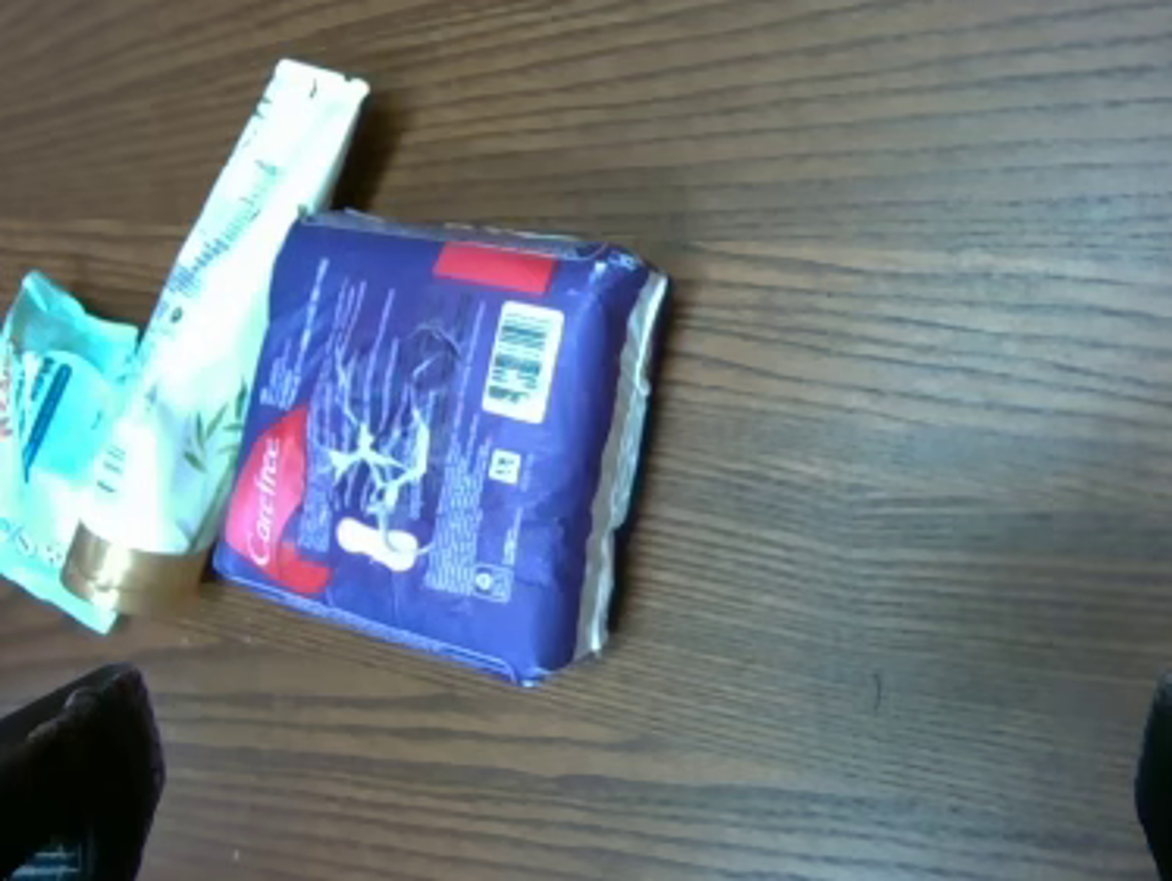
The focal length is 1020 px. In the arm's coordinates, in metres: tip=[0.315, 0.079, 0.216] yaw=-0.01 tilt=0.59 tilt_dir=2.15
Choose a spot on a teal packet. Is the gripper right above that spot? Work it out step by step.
Teal packet: at (64, 349)
Where the gripper would land: (910, 504)
Offset right in the image ≈ -0.324 m
Offset up in the image ≈ 0.050 m
Image right, in the arm's axes = (cos(yaw), sin(yaw)) = (cos(-0.01), sin(-0.01)) = (1.000, -0.010)
Image up, in the arm's axes = (-sin(yaw), cos(yaw)) = (0.010, 1.000)
Move = offset right × image right + offset up × image up = -0.324 × (1.000, -0.010) + 0.050 × (0.010, 1.000) = (-0.324, 0.053) m
Goal = tip + move = (0.315, 0.079) + (-0.324, 0.053) = (-0.009, 0.132) m
Distance to move = √((-0.324)² + 0.053²) = 0.328 m
Lined up (within 0.02 m)? 0.328 ≥ 0.02, so no
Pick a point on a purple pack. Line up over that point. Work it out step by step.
Purple pack: at (452, 371)
Where the gripper would land: (910, 504)
Offset right in the image ≈ -0.123 m
Offset up in the image ≈ 0.039 m
Image right, in the arm's axes = (cos(yaw), sin(yaw)) = (cos(-0.01), sin(-0.01)) = (1.000, -0.010)
Image up, in the arm's axes = (-sin(yaw), cos(yaw)) = (0.010, 1.000)
Move = offset right × image right + offset up × image up = -0.123 × (1.000, -0.010) + 0.039 × (0.010, 1.000) = (-0.123, 0.040) m
Goal = tip + move = (0.315, 0.079) + (-0.123, 0.040) = (0.192, 0.119) m
Distance to move = √((-0.123)² + 0.040²) = 0.129 m
Already lined up (within 0.02 m)? 0.129 ≥ 0.02, so no
